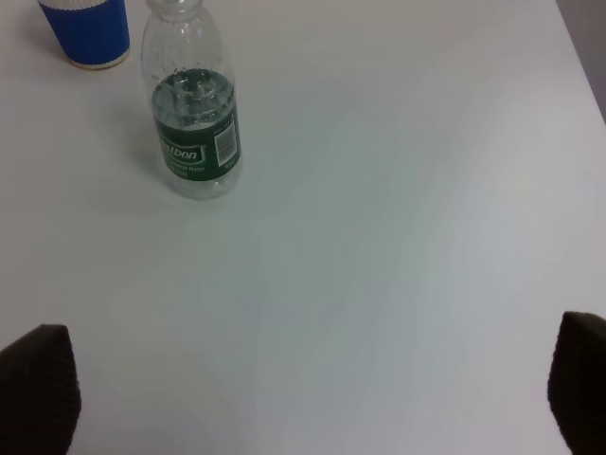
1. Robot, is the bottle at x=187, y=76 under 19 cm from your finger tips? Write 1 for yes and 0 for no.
0
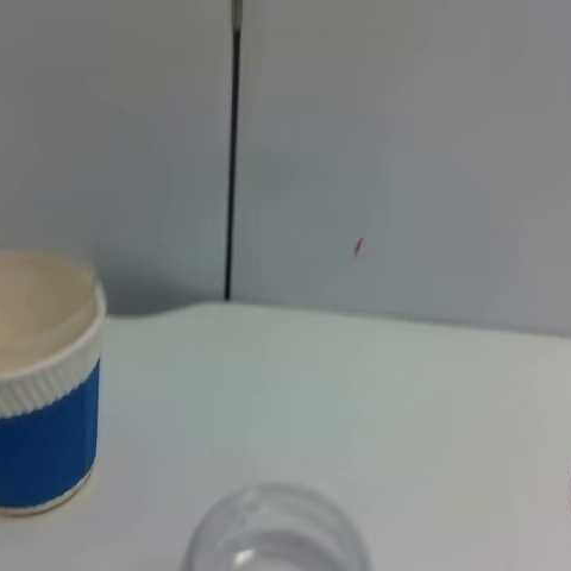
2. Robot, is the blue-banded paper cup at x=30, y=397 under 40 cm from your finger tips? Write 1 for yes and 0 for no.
1
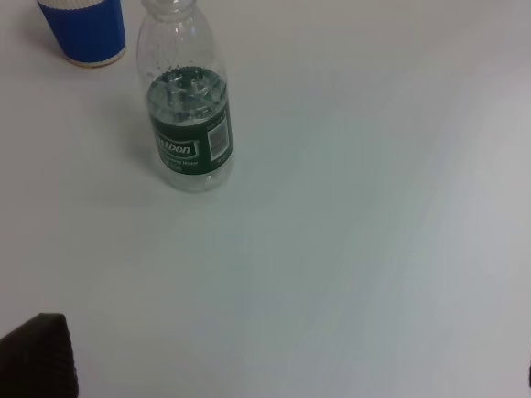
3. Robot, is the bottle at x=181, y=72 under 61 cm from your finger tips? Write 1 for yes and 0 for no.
1
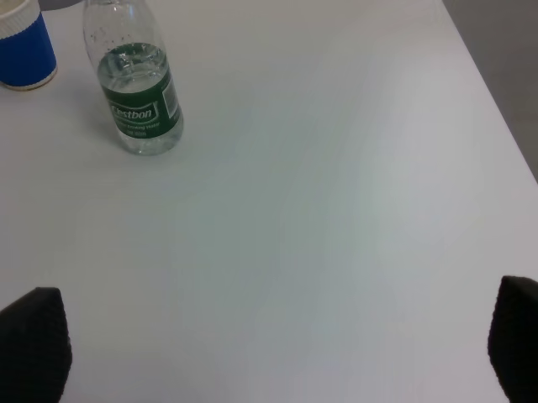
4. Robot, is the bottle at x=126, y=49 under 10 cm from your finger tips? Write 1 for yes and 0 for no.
0
